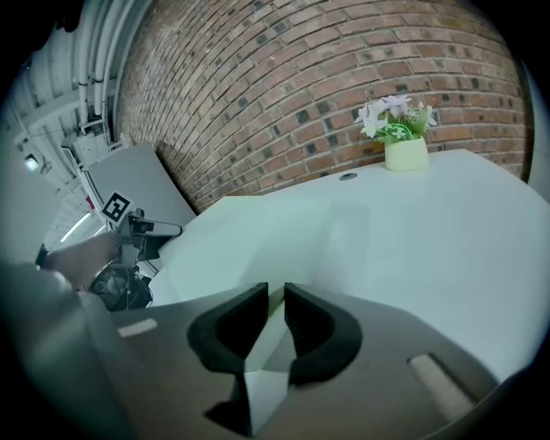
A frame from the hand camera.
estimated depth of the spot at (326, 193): 350 mm
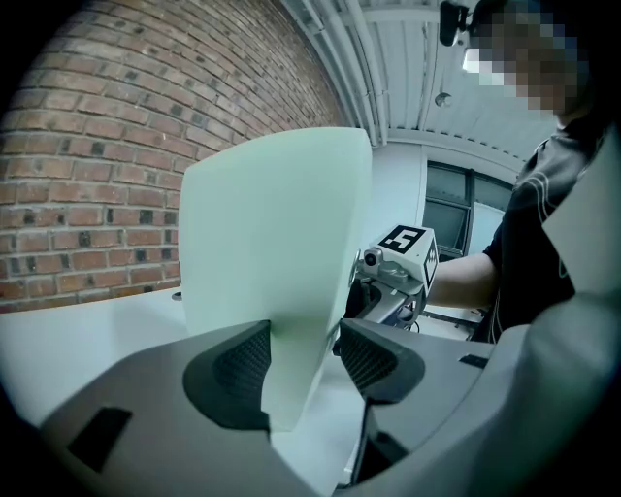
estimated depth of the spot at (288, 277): 102 mm
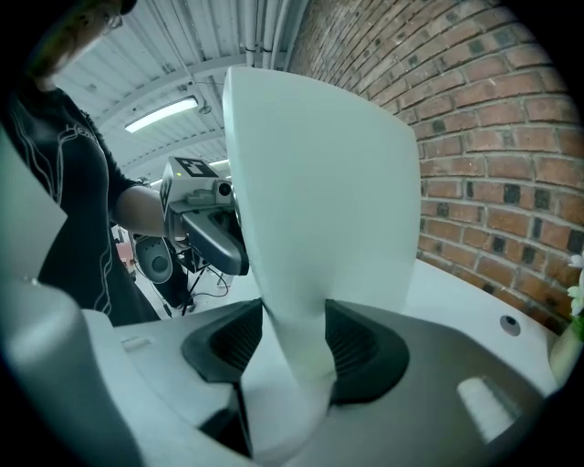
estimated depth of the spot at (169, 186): 122 mm
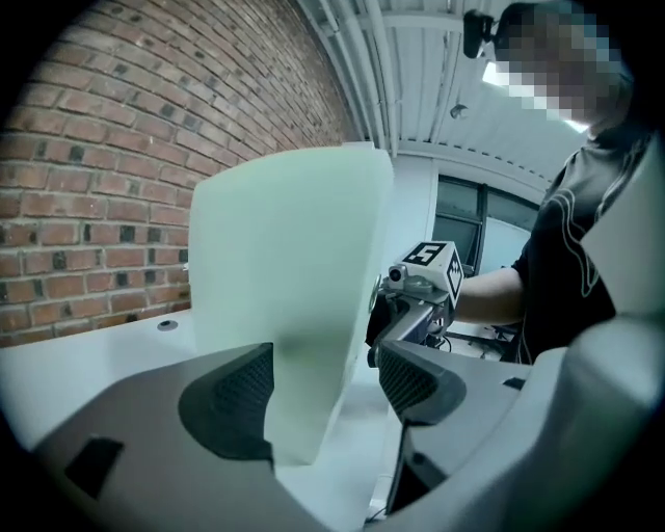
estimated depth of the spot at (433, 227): 2012 mm
